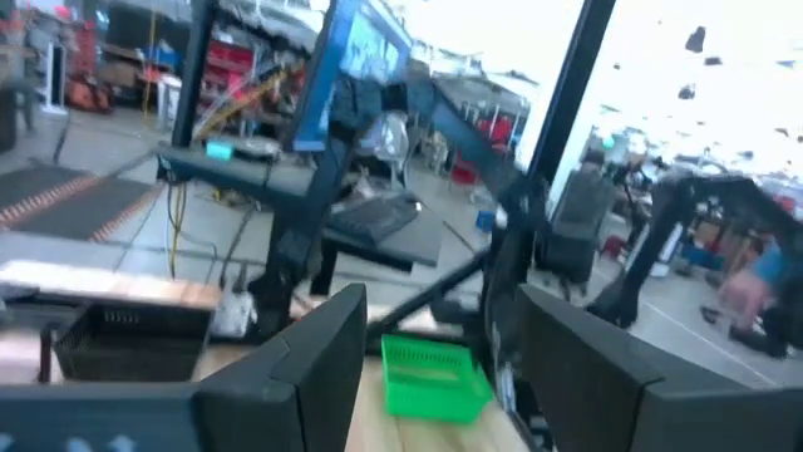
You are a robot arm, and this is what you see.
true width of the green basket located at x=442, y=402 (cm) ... 15.9
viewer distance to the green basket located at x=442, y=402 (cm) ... 55.2
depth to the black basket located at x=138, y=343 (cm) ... 54.4
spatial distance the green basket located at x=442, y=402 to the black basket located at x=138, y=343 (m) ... 0.419
